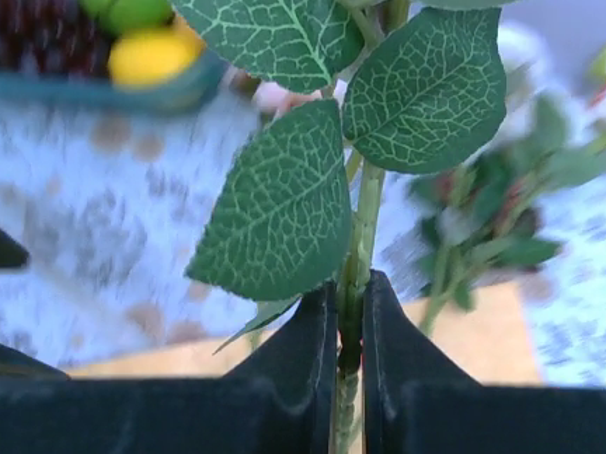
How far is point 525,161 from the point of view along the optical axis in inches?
16.61

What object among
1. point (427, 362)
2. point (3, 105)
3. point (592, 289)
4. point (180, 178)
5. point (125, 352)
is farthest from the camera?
point (3, 105)

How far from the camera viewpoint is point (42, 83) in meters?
0.442

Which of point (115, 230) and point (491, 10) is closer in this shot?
point (491, 10)

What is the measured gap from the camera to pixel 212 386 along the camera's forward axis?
0.035 meters

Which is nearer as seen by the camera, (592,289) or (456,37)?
(456,37)

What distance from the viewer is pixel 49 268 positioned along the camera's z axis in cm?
48.5

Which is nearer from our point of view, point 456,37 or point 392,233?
point 456,37

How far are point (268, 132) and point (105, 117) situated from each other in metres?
0.474

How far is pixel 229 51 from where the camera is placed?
0.095 meters

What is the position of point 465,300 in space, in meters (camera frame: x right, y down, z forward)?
(0.124, 0.056, 0.413)

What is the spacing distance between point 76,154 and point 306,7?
469mm

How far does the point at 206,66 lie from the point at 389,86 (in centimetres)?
35.2

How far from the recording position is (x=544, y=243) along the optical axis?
41.0 centimetres

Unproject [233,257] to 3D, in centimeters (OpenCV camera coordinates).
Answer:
(-1.1, 0.5, 9.0)

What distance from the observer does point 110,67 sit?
0.475 metres

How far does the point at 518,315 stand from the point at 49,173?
42.2 cm

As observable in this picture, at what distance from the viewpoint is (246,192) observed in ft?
0.297

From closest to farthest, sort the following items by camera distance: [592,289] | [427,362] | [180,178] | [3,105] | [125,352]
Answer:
[427,362]
[592,289]
[125,352]
[180,178]
[3,105]

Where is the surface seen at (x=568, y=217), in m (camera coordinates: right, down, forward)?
(0.221, -0.007, 0.438)

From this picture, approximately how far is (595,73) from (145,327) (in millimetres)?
437

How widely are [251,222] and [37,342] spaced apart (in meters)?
0.437

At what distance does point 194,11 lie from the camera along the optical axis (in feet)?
0.304
